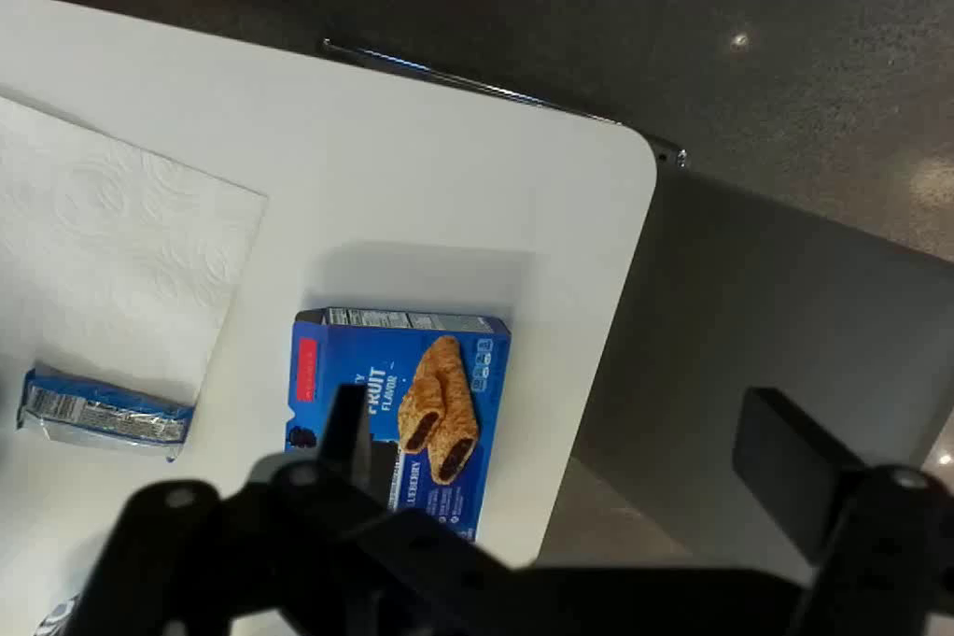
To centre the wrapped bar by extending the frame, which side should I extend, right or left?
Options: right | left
left
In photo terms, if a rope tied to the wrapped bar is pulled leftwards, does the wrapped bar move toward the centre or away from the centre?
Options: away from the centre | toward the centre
away from the centre
